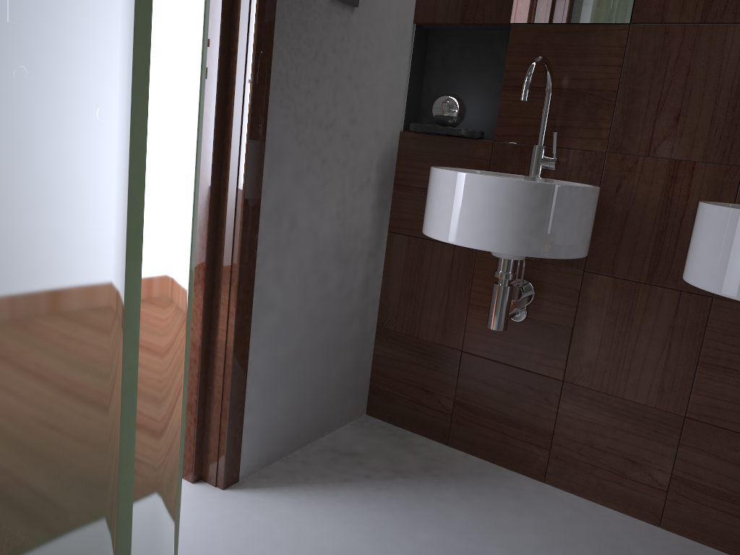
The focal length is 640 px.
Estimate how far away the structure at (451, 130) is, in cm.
191.2
